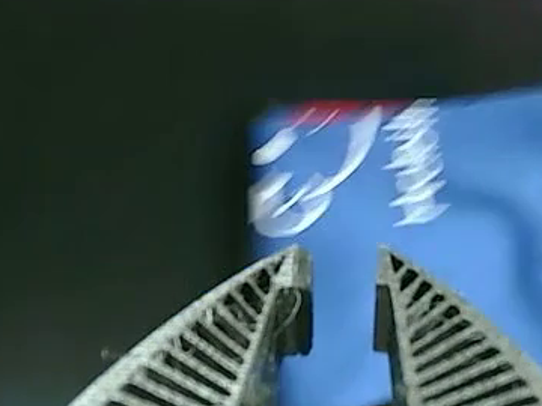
Query: Work out how far the blue shirt at 461,217 is from the point at 210,142. Give it in cm. Return JSON.
Result: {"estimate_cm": 15.8}
Query: Ranking the blue shirt at 461,217 and the point at 307,59 by distance from the camera, which comes out farther? Return JSON.
Result: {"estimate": "point at 307,59"}
Query: distance from camera to the point at 345,89, in cm? Return JSON.
Result: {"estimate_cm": 44.1}
Query: How big is the depth gap between the point at 210,142 and the point at 521,239, in cm? Return JSON.
Result: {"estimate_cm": 6.5}
Query: What's the depth of the point at 277,121 in this frame, in cm? Return JSON.
Result: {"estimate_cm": 37.8}
